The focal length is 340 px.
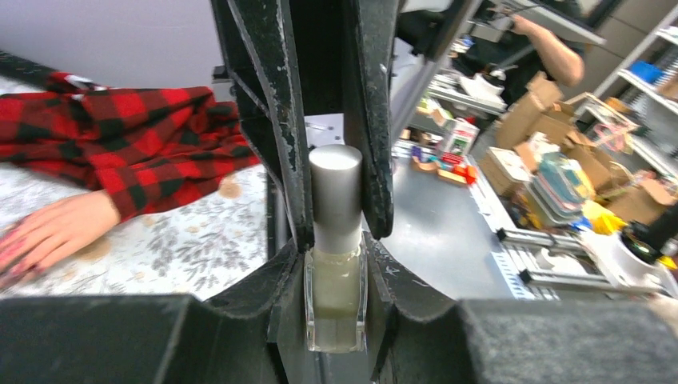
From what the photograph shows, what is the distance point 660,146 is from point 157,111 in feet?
14.831

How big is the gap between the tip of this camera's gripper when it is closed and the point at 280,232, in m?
0.446

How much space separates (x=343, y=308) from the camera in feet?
0.355

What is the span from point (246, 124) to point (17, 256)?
1.407 ft

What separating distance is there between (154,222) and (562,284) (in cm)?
79.8

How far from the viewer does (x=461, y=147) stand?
0.937 meters

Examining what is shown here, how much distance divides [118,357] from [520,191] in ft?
9.427

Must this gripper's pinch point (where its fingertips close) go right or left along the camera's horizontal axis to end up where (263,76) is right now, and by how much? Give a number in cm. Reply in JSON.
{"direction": "left", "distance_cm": 1.9}

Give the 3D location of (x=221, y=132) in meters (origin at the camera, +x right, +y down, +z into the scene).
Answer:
(-0.229, -0.121, 0.658)

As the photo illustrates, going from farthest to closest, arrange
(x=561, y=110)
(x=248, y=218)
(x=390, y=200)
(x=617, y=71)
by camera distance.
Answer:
1. (x=617, y=71)
2. (x=561, y=110)
3. (x=248, y=218)
4. (x=390, y=200)

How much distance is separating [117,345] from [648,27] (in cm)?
502.1

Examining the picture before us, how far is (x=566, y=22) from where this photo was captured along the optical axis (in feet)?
2.652

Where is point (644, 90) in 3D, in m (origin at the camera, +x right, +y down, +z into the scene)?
(3.035, -1.046, 3.393)

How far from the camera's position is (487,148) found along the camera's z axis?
3204mm

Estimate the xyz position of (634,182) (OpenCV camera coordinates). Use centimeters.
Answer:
(248.1, -10.9, 286.9)

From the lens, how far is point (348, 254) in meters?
0.109

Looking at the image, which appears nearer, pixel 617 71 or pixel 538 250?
pixel 538 250

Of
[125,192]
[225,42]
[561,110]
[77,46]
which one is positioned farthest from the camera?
[561,110]

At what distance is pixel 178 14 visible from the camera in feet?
2.064

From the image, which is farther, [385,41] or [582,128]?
[582,128]

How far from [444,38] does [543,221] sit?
7.656 feet

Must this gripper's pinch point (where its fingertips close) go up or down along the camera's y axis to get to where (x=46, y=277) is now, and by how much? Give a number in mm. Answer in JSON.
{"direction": "down", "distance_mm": 79}

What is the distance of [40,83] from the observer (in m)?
0.606

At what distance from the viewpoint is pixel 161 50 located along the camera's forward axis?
0.667 metres

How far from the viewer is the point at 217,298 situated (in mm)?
78

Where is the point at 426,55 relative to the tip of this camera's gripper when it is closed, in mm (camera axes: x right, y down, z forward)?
(116, -205, 306)
